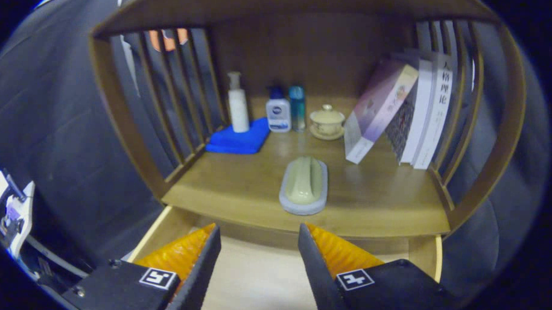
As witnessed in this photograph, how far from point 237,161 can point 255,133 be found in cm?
10.7

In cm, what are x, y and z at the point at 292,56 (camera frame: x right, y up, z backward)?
(4.5, 27.3, -41.6)

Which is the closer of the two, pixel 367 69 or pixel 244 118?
pixel 367 69

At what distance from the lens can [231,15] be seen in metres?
0.335

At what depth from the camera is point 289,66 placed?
17.16 inches

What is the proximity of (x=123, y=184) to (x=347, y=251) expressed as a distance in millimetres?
1252

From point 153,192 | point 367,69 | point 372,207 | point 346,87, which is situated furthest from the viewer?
point 346,87

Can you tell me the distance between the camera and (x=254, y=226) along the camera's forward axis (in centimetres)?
27.6

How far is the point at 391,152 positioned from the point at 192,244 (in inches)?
17.22

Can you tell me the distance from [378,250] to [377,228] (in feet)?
0.426

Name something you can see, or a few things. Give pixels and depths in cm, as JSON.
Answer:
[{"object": "open drawer", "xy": [259, 286], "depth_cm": 27.6}, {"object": "countertop", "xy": [368, 202], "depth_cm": 28.7}, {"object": "oblong lidded dish", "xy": [303, 186], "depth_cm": 28.0}, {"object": "white pump bottle", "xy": [237, 105], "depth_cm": 48.8}, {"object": "lidded cup", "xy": [327, 122], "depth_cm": 42.6}]

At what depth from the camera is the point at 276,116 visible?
19.40 inches

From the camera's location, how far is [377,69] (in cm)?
35.5

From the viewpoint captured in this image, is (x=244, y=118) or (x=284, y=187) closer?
(x=284, y=187)

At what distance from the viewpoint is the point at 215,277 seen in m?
0.291

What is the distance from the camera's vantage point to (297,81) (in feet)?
1.505

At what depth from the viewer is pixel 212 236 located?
0.390 ft

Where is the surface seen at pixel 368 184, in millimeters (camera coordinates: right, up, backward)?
(169, -63, -321)
